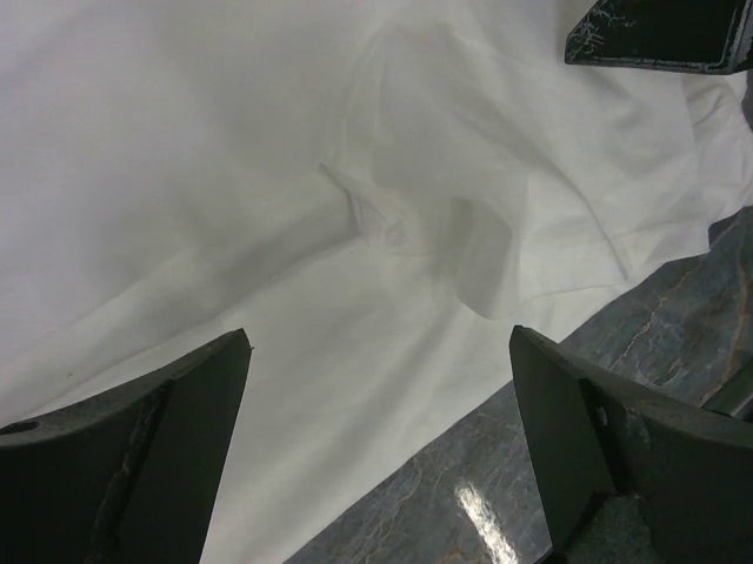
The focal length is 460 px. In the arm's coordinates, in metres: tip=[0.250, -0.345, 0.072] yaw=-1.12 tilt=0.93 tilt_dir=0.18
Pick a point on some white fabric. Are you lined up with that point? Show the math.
White fabric: pixel (194, 146)
Spot straight below the gripper: (333, 326)
Gap right in the image ≈ -0.057 m
Gap up in the image ≈ 0.074 m
Image right, in the arm's axes = (cos(yaw), sin(yaw)) = (cos(-1.12), sin(-1.12)) = (0.436, -0.900)
Image up, in the arm's axes = (-sin(yaw), cos(yaw)) = (0.900, 0.436)
Move = gap right × image right + gap up × image up = -0.057 × (0.436, -0.900) + 0.074 × (0.900, 0.436) = (0.042, 0.084) m
New position = tip + move = (0.250, -0.345) + (0.042, 0.084) = (0.292, -0.261) m
Length of the move = √(0.042² + 0.084²) = 0.094 m
Lined up (within 0.02 m)? 0.094 ≥ 0.02, so no
